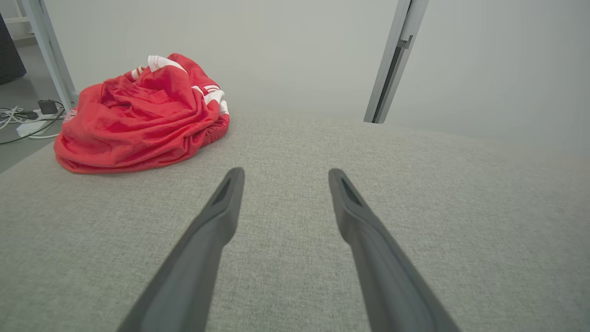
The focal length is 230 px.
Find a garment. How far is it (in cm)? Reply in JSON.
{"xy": [144, 114], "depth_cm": 25.7}
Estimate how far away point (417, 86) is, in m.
0.675
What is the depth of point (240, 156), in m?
0.286
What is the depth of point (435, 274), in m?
0.180
